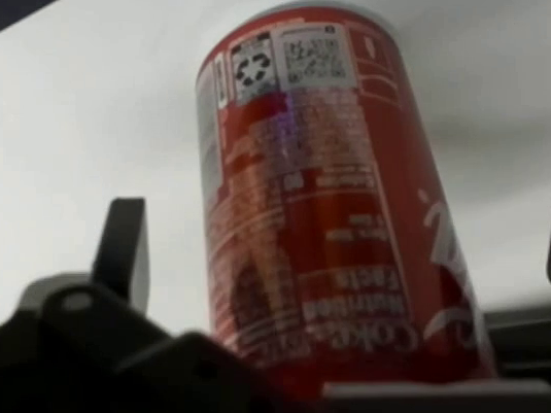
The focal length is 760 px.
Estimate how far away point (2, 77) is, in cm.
20.1
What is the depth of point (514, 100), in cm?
21.9
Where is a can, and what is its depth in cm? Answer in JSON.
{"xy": [340, 286], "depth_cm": 13.9}
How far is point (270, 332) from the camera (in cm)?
13.9
